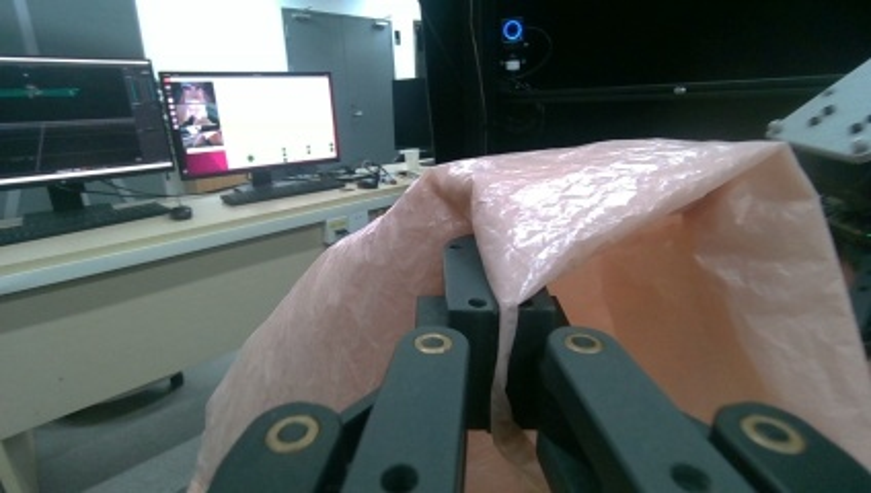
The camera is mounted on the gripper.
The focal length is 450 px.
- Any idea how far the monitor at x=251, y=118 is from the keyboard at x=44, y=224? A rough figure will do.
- approximately 70 cm
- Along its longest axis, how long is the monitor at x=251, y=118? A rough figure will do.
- approximately 59 cm
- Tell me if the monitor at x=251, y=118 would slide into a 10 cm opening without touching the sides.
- no
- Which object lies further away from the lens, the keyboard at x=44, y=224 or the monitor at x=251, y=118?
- the monitor
